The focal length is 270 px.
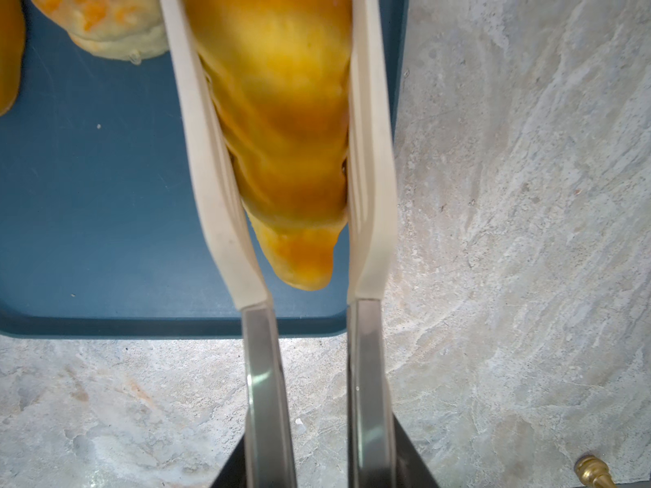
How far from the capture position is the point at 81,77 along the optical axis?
0.156 metres

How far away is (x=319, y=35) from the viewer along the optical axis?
7.5 cm

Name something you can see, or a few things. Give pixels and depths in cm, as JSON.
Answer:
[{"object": "croissant", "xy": [280, 126], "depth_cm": 8.3}]

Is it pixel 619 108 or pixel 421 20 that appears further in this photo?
pixel 619 108

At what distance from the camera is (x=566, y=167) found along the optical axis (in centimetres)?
21.1

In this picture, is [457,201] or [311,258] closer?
[311,258]

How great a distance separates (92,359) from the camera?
0.193 metres

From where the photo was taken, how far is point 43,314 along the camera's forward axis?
0.180 meters

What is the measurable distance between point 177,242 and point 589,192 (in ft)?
1.000

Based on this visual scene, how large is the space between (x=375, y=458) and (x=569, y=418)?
1.063ft

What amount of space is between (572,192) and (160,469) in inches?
15.46

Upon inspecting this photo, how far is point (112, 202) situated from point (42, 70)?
2.78 inches

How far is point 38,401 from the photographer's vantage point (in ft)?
0.635

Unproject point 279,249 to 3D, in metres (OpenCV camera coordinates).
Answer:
(-0.019, 0.003, 0.110)

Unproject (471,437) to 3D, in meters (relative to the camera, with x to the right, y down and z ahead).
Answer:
(0.139, 0.173, 0.252)

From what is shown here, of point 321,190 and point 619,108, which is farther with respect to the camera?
point 619,108

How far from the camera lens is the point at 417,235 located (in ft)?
0.680

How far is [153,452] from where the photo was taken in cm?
21.3
